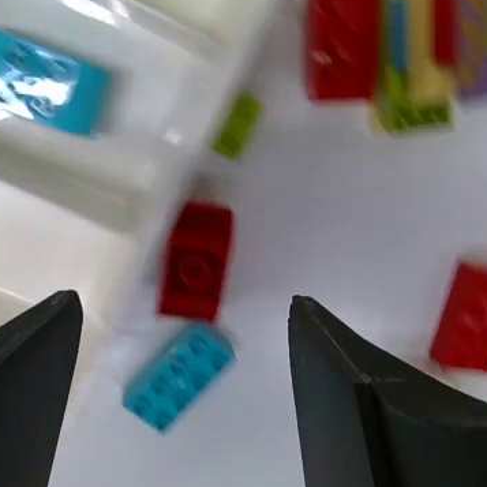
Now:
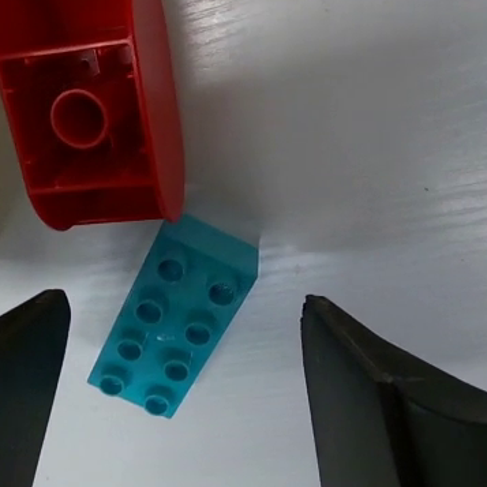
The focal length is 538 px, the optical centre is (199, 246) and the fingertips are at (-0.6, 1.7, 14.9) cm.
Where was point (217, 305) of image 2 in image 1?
[213, 371]
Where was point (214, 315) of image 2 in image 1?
[208, 377]
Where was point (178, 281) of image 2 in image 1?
[195, 354]
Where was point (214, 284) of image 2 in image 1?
[213, 359]
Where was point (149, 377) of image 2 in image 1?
[163, 407]
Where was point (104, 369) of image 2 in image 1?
[137, 398]
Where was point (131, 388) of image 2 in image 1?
[150, 412]
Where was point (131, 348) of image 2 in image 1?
[159, 388]
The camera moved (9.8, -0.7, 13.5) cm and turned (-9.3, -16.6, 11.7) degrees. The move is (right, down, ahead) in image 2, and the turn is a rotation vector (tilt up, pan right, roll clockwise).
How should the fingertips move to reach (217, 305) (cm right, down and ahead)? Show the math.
Match in image 1: (213, 371)
Lens distortion: small
Without the rotation = (213, 371) rotated by (9.3, 16.6, -11.7) degrees = (389, 264)
Shift in x = 389 - 217 = 172 px
Pixels from centre = 389 - 199 = 190 px
Depth = (focal length × move right - pixels from centre × move ahead) / shift = (538 × 9.8 - 190 × 13.5) / 172 = (5272.4 - 2565) / 172 = 2707.4 / 172 = 15.7 cm
Right of the camera = (x - centre x) × depth / focal length = (217 - 199) × 15.7 / 538 = 0.5 cm
Down from the camera = (y - centre y) × depth / focal length = (305 - 246) × 15.7 / 538 = 1.7 cm
From the fingertips = (right, down, depth) - fingertips = (0.5, 1.7, 15.7) - (-0.6, 1.7, 14.9) = (1.1, 0.0, 0.8) cm
Between the fingers? maybe
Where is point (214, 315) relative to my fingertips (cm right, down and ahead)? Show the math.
Match in image 1: (208, 377)
Lens distortion: small
Without the rotation = (208, 377) rotated by (9.3, 16.6, -11.7) degrees = (385, 271)
Shift in x = 385 - 214 = 171 px
Pixels from centre = 385 - 199 = 186 px
Depth = (focal length × move right - pixels from centre × move ahead) / shift = (538 × 9.8 - 186 × 13.5) / 171 = (5272.4 - 2511) / 171 = 2761.4 / 171 = 16.1 cm
Right of the camera = (x - centre x) × depth / focal length = (214 - 199) × 16.1 / 538 = 0.4 cm
Down from the camera = (y - centre y) × depth / focal length = (315 - 246) × 16.1 / 538 = 2.1 cm
From the fingertips = (right, down, depth) - fingertips = (0.4, 2.1, 16.1) - (-0.6, 1.7, 14.9) = (1.0, 0.4, 1.2) cm
Between the fingers? maybe
